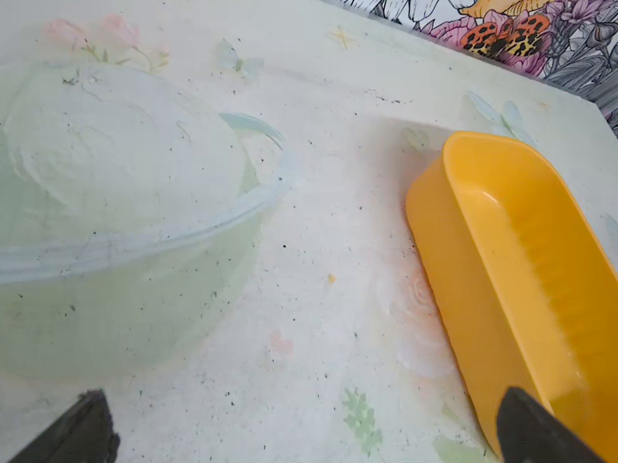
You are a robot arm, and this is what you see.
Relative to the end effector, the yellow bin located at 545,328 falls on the right.
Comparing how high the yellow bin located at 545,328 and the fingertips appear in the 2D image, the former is higher.
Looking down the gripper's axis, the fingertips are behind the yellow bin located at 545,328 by 21.2 cm.
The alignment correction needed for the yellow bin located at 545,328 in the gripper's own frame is 22.4 cm right and 18.3 cm down.
